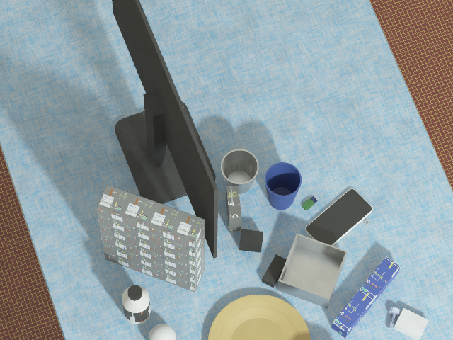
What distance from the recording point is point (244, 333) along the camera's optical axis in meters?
3.549

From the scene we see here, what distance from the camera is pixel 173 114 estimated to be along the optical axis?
3319 mm

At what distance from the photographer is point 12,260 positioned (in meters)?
4.307

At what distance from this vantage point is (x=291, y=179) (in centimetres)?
362.8

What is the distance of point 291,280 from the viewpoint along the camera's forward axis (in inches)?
141.60

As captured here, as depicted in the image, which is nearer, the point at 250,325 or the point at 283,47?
the point at 250,325

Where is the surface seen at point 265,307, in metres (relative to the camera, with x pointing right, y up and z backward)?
(0.082, -0.290, -3.563)

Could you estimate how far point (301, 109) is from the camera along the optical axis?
3754 mm

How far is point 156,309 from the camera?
3.571 meters

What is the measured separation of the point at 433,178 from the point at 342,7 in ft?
1.513

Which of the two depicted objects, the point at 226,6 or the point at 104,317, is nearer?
the point at 104,317

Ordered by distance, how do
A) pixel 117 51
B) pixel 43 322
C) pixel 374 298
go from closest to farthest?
pixel 374 298 → pixel 117 51 → pixel 43 322

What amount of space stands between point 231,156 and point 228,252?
8.18 inches

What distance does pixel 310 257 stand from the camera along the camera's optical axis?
361.7cm

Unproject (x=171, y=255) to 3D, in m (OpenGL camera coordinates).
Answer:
(-0.112, -0.174, -3.422)

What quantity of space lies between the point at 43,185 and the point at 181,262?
1.372ft

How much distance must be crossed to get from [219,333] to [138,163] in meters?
0.426

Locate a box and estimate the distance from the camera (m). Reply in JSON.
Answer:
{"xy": [151, 238], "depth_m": 3.371}
